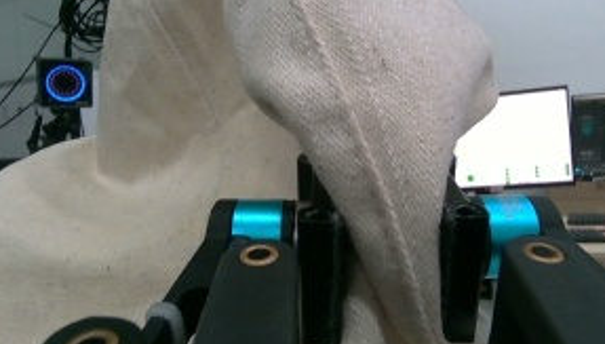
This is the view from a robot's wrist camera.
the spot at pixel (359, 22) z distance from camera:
8.6 centimetres
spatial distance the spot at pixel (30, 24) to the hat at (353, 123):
301.8 centimetres
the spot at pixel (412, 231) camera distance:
8.3 centimetres
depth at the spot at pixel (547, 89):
161.2 centimetres
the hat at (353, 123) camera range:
8.2 centimetres
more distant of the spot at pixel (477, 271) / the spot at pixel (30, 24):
the spot at pixel (30, 24)
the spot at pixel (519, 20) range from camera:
230.6 centimetres
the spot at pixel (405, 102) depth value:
8.6 centimetres
